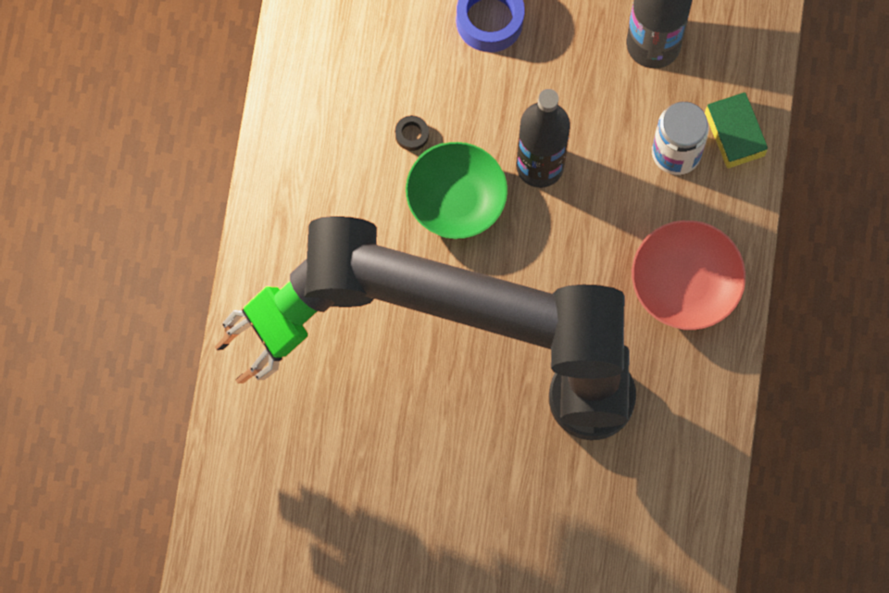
distance from camera to the sponge at pixel (x=736, y=130): 4.3 m
viewer distance to pixel (x=105, y=66): 5.3 m
nearer of the bowl at pixel (x=688, y=274) and pixel (x=870, y=492): the bowl at pixel (x=688, y=274)
farther one between pixel (x=208, y=281) and pixel (x=649, y=280): pixel (x=208, y=281)
depth to the bottle at pixel (x=543, y=141): 4.1 m
depth of pixel (x=738, y=289): 4.2 m
